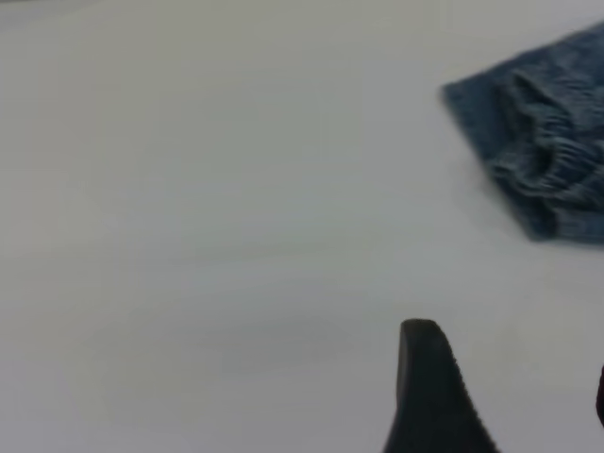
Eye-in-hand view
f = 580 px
<question>What is the distance between the camera and the point at (346, 367)?
A. 429 mm
B. 266 mm</question>
<answer>A</answer>
<question>What is the distance between the camera and the point at (8, 379)?
A. 427 mm
B. 911 mm
C. 200 mm
D. 1945 mm</question>
<answer>A</answer>
<question>What is the distance between the camera and the point at (175, 249)?
A. 3917 mm
B. 482 mm
C. 969 mm
D. 1949 mm</question>
<answer>B</answer>
<question>What is the distance between the camera and the point at (264, 200)?
A. 953 mm
B. 1790 mm
C. 507 mm</question>
<answer>C</answer>
<question>What is the distance between the camera and the point at (115, 253)?
A. 481 mm
B. 962 mm</question>
<answer>A</answer>
<question>What is the distance between the camera and the point at (204, 34)?
A. 1195 mm
B. 618 mm
C. 320 mm</question>
<answer>B</answer>
<question>The point at (175, 249) from the point at (115, 253), distance?
A. 24 mm
B. 49 mm
C. 99 mm
D. 12 mm</question>
<answer>B</answer>
